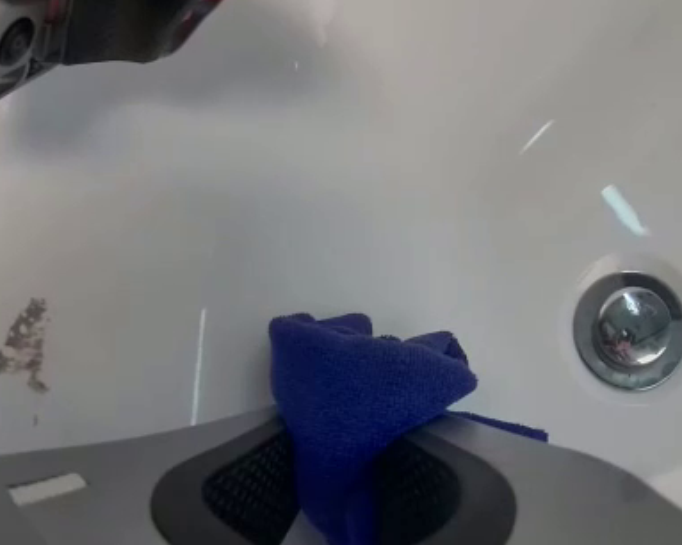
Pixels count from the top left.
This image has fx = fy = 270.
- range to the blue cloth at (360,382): 8.2 centimeters.
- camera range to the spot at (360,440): 7.5 centimeters.
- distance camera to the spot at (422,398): 8.0 centimeters.
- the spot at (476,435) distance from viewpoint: 6.7 centimeters.
